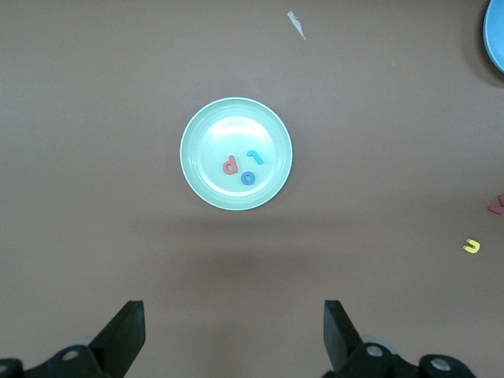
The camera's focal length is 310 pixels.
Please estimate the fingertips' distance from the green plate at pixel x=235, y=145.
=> The fingertips are 415 mm from the green plate at pixel x=235, y=145.
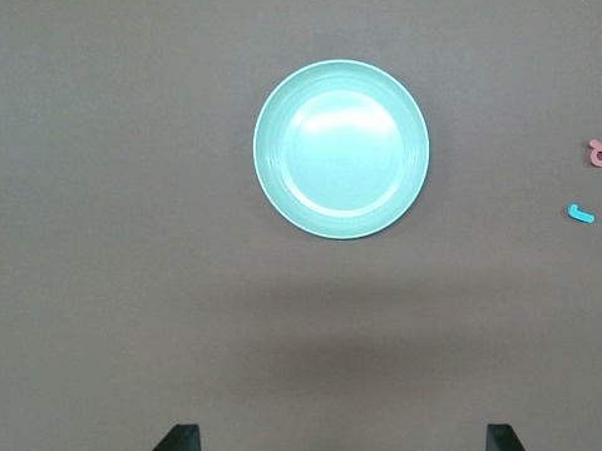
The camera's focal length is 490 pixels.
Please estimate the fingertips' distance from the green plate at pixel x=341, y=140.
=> The fingertips are 441 mm from the green plate at pixel x=341, y=140.
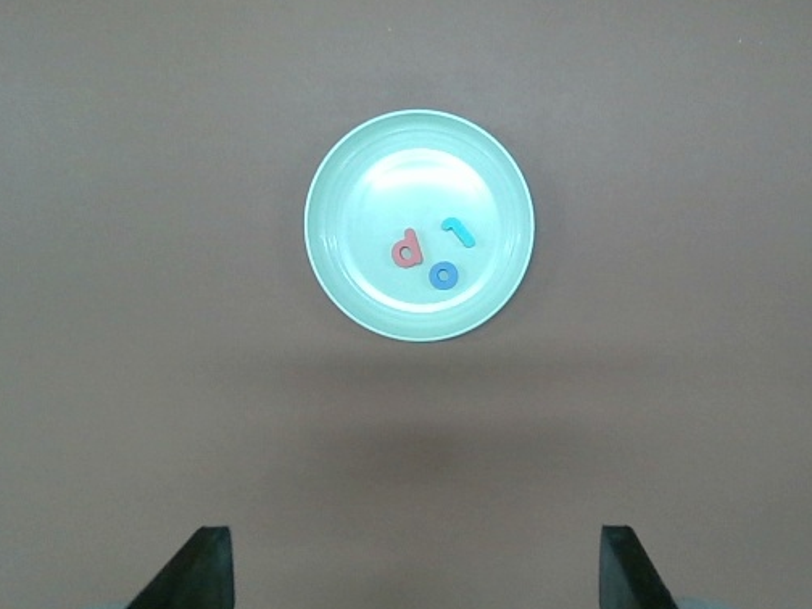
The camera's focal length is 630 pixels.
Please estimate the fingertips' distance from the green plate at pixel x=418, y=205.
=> The fingertips are 416 mm from the green plate at pixel x=418, y=205.
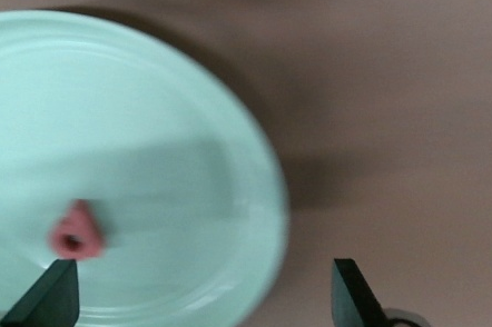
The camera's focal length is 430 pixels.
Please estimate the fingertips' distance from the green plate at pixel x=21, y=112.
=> The fingertips are 111 mm from the green plate at pixel x=21, y=112.
